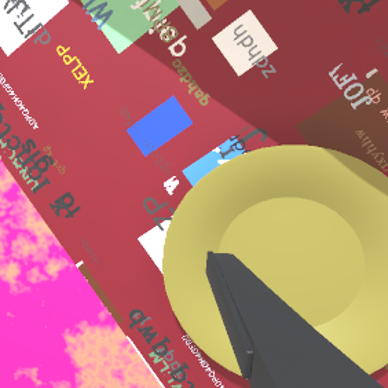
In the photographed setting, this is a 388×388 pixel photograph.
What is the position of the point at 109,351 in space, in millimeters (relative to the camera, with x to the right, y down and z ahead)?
(-61, 113, 383)

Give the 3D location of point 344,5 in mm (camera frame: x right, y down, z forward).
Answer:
(83, -106, 318)

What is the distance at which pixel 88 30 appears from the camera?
1.095 ft

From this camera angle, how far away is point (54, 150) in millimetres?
354

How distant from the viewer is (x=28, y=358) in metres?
0.391

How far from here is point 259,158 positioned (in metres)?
0.326

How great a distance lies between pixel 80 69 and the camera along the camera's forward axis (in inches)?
13.37

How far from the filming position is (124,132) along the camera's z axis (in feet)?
1.136

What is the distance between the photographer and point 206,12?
0.325 m

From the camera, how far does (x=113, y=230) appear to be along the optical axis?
14.25 inches

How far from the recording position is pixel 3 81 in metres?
0.346
